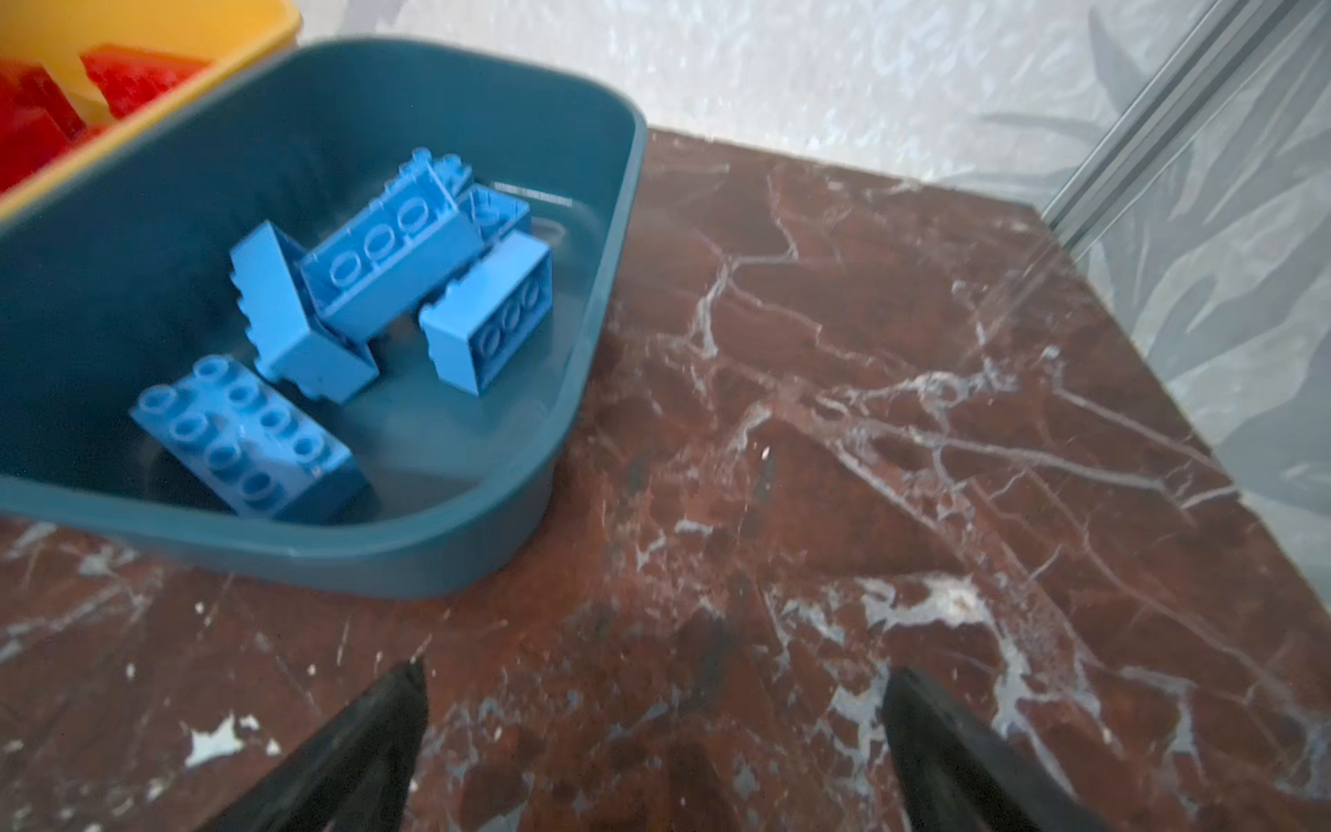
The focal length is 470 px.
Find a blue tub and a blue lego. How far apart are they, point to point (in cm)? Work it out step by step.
Blue tub: at (118, 292), depth ~ 15.1 cm
Blue lego: at (251, 446), depth ~ 15.0 cm
Difference across the image ~ 6.4 cm
Depth difference = 15.1 - 15.0 = 0.1 cm
Straight-line distance = sqrt(difference across the image**2 + depth difference**2) = sqrt(6.4**2 + 0.1**2) = 6.4 cm
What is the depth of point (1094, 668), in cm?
17.0
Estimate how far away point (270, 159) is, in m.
0.20
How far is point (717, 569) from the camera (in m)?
0.17
